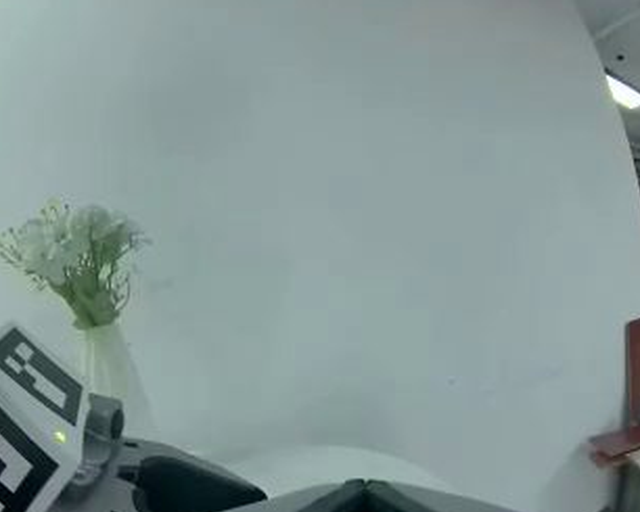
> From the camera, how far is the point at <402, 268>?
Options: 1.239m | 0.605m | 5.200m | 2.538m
0.605m
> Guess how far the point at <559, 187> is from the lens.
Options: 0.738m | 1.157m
0.738m
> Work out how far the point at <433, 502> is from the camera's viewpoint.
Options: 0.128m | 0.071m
0.071m
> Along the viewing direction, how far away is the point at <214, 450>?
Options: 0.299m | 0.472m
0.472m
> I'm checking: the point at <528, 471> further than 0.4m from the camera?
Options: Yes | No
Yes
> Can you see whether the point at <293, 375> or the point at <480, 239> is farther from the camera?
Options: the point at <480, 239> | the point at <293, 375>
the point at <480, 239>
